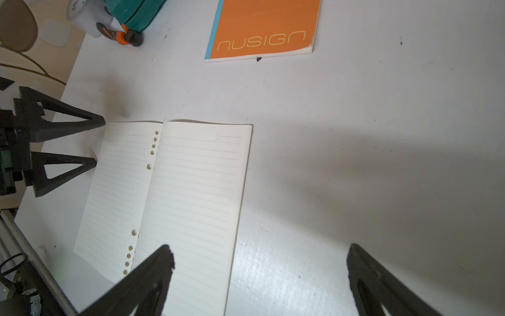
> If I wanted my jaws lined up with the open notebook at column 178, row 191, how far would I slide sideways?
A) 99mm to the left
B) 99mm to the right
A
> Estimate how far from the lens the open notebook at column 178, row 191 is.
A) 228mm
B) 138mm
A
